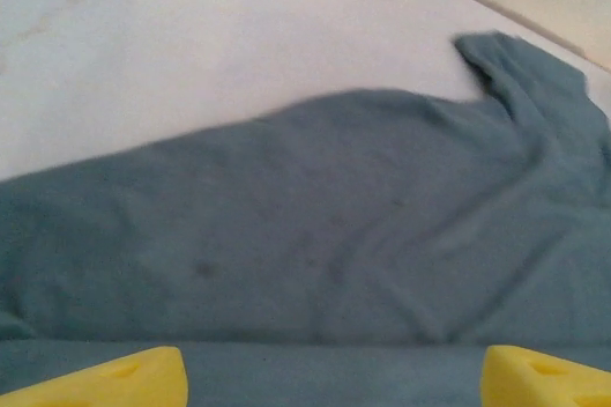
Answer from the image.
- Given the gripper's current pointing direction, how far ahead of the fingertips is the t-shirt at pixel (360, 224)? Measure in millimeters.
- Approx. 216 millimetres.
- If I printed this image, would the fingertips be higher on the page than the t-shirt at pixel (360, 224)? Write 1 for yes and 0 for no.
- 0.
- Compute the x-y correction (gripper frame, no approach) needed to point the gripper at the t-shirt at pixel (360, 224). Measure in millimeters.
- Right 21 millimetres / down 84 millimetres.
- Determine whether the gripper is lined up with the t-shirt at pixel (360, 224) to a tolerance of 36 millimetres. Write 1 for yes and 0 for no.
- 0
